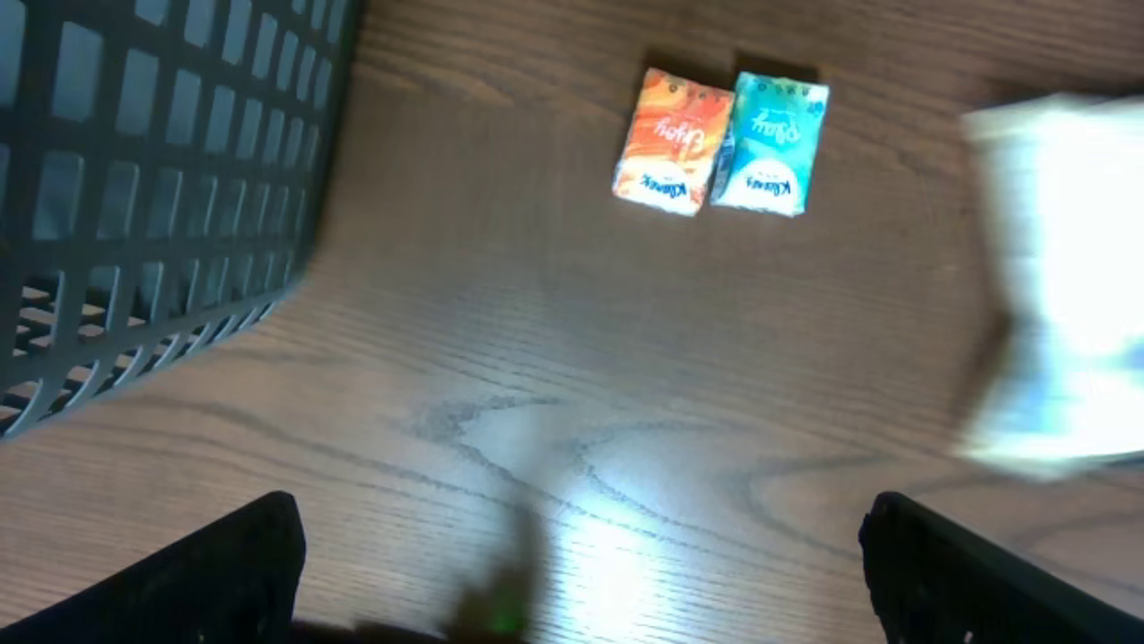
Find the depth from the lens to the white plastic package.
34.8 centimeters
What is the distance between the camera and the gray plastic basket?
19.9 centimeters
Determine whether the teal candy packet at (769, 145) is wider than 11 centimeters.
no
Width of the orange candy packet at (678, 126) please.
5.0 centimeters
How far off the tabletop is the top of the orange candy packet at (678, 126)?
3.1 centimeters
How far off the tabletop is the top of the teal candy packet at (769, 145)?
3.6 centimeters
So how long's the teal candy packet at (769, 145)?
7.3 centimeters
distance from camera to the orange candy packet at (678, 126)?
33.1 centimeters
